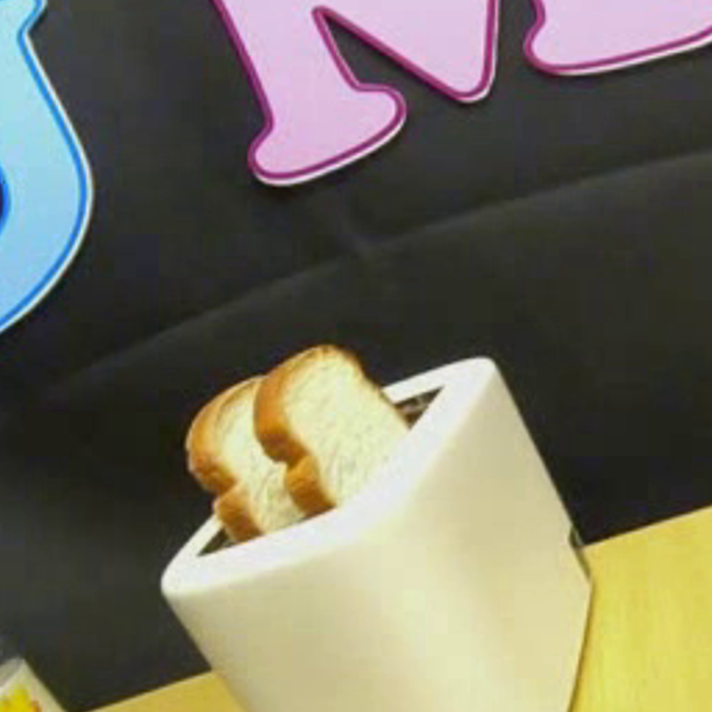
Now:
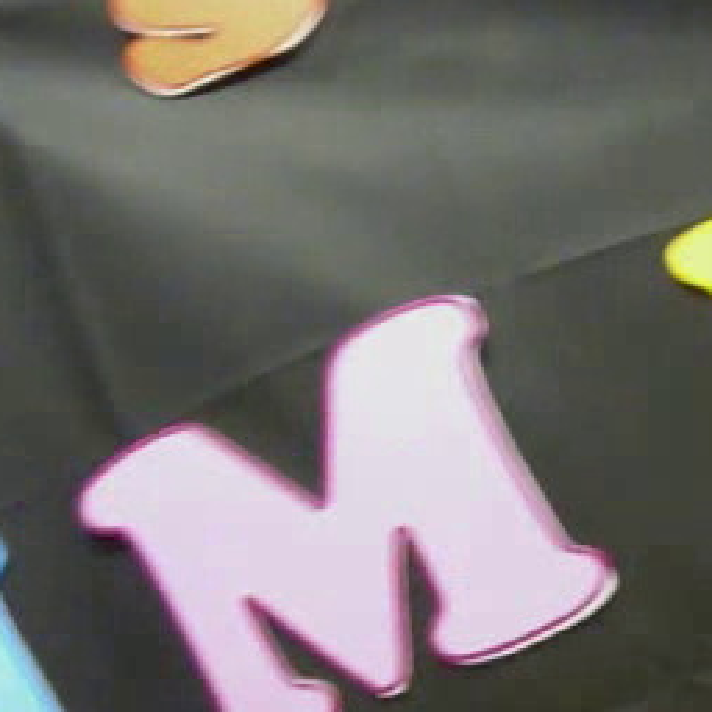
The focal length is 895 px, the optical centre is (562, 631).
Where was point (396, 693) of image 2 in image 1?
[477, 99]
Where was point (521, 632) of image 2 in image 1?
[629, 50]
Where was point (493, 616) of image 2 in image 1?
[599, 33]
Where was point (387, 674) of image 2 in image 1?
[470, 78]
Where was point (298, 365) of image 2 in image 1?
out of view
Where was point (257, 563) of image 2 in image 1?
out of view
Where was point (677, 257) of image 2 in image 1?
out of view
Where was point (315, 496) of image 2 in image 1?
out of view
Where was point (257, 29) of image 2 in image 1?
out of view
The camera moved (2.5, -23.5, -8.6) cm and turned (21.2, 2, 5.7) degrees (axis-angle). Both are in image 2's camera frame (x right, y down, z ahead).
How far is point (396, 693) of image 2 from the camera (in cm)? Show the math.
In image 1: (477, 99)
Lens distortion: too large to triangulate
Estimated depth ≈ 69.1 cm
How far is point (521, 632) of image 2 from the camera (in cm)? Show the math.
In image 1: (629, 50)
Lens distortion: too large to triangulate
Estimated depth ≈ 69.8 cm
